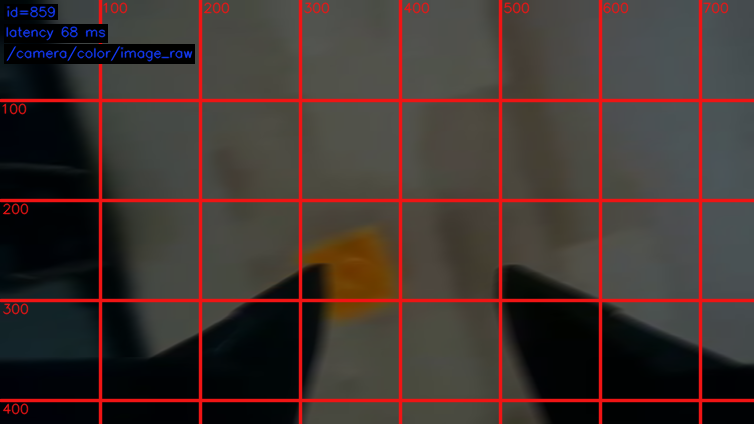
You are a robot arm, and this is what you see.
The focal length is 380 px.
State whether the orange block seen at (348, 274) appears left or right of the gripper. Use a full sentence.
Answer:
To bring the tool in line with the orange block seen at (348, 274), nudge it left.
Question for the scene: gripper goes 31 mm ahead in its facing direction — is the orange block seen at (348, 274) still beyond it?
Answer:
yes
